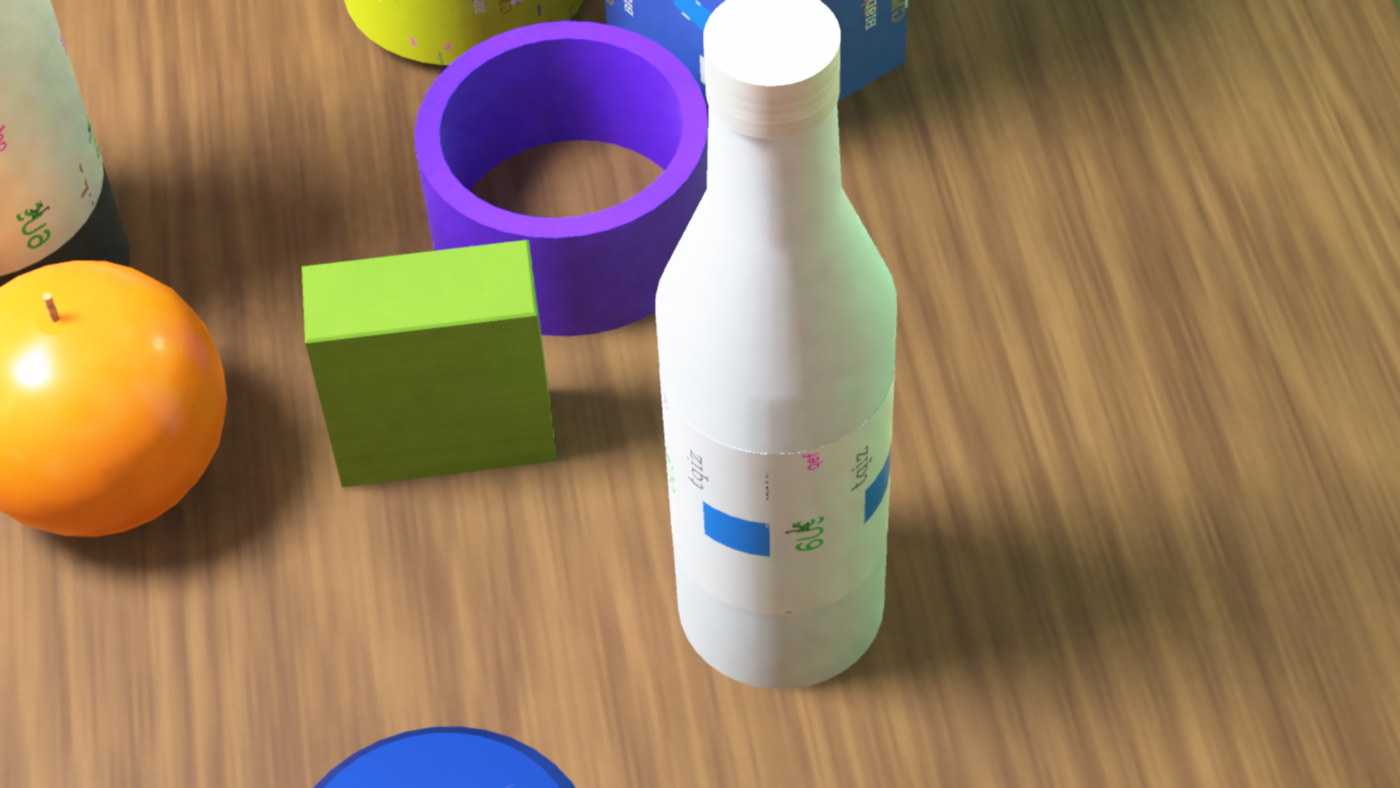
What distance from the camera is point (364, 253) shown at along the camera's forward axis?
32.82 inches

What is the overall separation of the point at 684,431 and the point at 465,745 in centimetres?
10.3

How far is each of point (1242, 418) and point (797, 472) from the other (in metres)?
0.20

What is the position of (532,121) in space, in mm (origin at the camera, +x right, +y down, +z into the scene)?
(-55, -90, 849)

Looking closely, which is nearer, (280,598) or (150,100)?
(280,598)

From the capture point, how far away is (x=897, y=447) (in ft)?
2.56

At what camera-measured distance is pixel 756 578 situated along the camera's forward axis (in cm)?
68.6

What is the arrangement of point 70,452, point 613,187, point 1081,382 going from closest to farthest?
point 70,452 → point 1081,382 → point 613,187

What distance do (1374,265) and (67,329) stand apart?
40.4cm

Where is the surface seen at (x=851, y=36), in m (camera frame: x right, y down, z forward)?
(0.050, -0.118, 0.846)

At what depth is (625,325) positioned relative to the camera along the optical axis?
81.2cm

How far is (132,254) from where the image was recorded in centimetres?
83.7

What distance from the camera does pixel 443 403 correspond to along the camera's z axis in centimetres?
75.0

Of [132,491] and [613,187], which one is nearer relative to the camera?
[132,491]

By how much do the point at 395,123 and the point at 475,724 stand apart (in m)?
0.24

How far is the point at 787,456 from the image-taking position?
640 millimetres

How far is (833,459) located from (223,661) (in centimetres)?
20.6

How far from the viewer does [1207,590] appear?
2.446 feet

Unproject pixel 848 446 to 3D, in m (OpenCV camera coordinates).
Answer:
(0.037, 0.013, 0.646)

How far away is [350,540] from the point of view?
766mm

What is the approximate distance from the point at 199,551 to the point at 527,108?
0.609 ft

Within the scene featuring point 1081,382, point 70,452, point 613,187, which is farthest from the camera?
point 613,187
